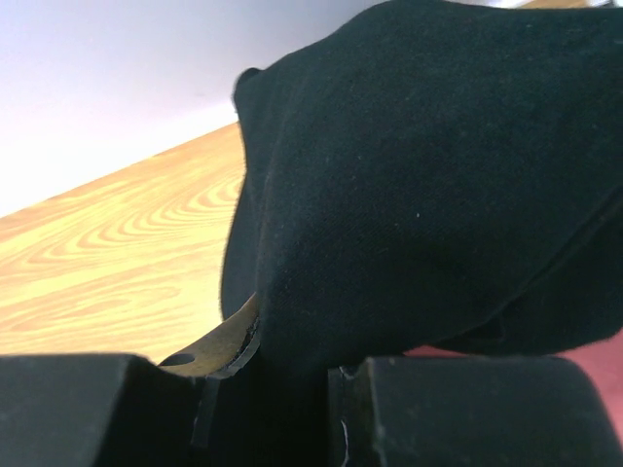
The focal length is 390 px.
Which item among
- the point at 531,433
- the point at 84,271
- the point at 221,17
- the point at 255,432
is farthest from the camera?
the point at 84,271

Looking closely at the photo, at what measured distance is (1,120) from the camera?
29.8 centimetres

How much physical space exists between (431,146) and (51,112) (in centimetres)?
32.8

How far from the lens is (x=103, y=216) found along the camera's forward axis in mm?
413

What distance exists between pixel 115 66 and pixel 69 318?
0.31 m

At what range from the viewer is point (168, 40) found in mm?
242

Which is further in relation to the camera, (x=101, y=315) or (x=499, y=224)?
(x=101, y=315)

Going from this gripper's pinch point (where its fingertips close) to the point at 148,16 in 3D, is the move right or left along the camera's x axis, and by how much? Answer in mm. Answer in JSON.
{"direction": "left", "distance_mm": 89}

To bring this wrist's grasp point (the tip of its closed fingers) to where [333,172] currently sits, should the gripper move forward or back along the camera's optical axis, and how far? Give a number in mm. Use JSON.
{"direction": "back", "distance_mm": 65}

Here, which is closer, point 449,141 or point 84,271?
point 449,141

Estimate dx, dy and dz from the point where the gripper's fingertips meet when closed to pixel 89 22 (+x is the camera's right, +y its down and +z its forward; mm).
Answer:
(-123, -141, 68)

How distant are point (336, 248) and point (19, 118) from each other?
1.106 ft

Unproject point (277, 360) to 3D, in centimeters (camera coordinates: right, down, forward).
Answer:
(-0.7, 2.5, 7.9)

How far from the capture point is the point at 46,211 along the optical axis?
1.496 feet

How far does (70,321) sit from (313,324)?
0.46m

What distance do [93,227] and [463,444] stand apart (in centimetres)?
46.6

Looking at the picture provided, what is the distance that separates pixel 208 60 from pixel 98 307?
295 millimetres

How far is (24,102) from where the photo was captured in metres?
0.28

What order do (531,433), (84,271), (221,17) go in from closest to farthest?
(531,433)
(221,17)
(84,271)

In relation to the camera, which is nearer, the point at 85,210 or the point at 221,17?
the point at 221,17

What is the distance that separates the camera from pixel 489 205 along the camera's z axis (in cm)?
7.8

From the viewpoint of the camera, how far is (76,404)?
3.1 centimetres

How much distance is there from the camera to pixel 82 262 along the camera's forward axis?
16.76 inches

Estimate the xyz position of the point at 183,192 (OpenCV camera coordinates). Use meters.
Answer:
(-0.125, -0.043, 0.370)

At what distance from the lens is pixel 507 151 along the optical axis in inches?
3.10

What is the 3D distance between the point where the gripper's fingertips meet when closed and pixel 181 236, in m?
0.25

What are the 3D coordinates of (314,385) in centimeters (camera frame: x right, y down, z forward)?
(0.0, 3.0, 7.8)
